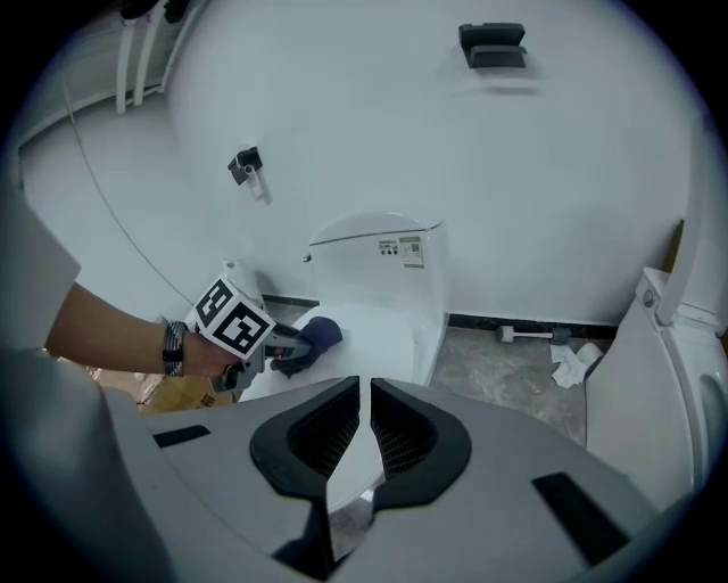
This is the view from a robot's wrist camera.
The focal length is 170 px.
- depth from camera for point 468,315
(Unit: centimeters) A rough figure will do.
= 73
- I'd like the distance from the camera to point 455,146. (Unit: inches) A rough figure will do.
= 15
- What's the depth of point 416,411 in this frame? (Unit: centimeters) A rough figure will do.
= 7
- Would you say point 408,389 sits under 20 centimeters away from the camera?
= yes
